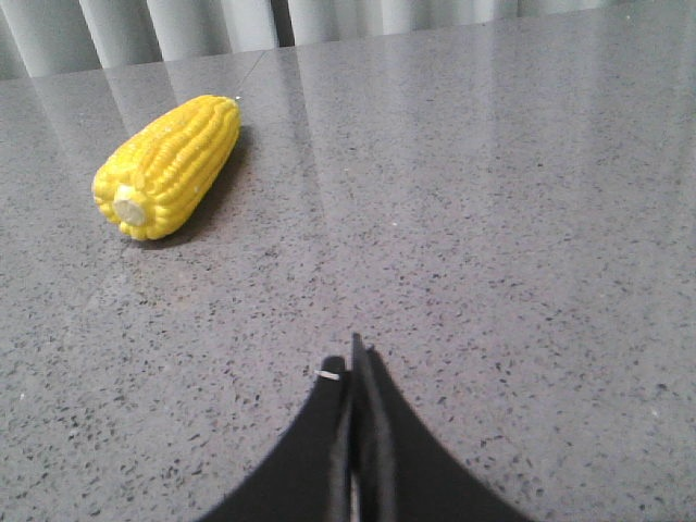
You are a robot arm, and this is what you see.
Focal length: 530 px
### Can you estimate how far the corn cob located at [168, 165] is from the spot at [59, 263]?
Roughly 0.080 m.

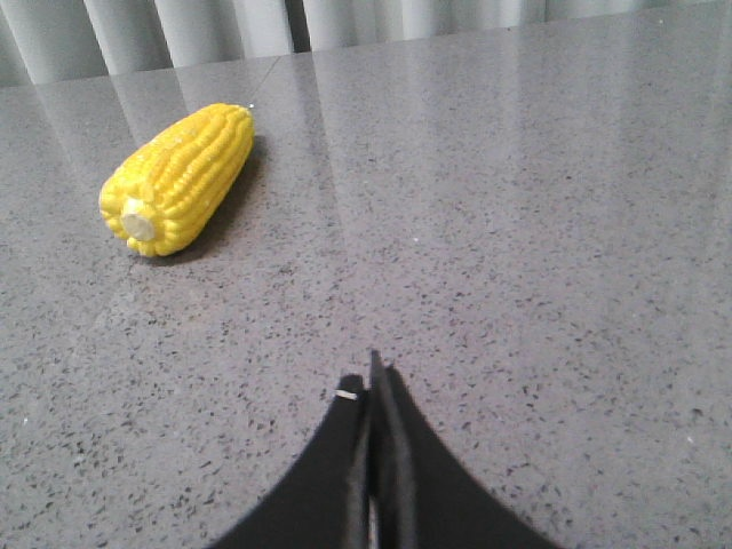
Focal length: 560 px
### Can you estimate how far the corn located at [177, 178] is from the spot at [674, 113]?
Roughly 0.320 m.

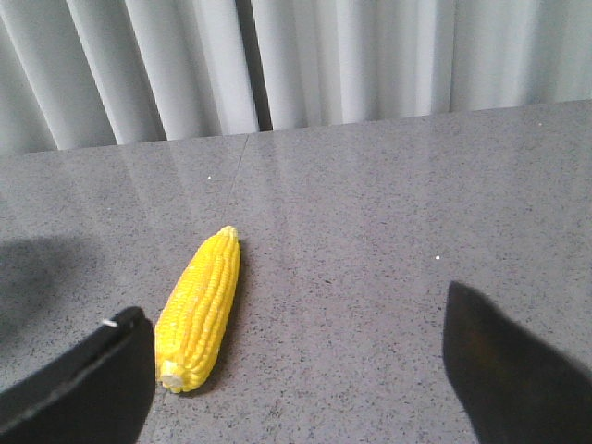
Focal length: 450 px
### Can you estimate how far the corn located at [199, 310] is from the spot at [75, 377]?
Roughly 0.273 m.

